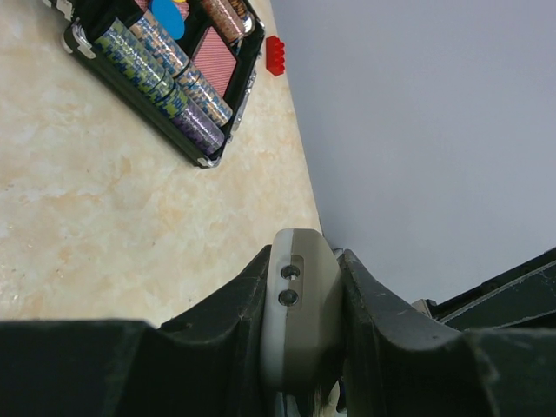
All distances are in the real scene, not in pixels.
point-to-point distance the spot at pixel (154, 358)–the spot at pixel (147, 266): 409 mm
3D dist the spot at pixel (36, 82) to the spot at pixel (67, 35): 52 mm
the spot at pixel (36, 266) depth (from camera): 332 mm
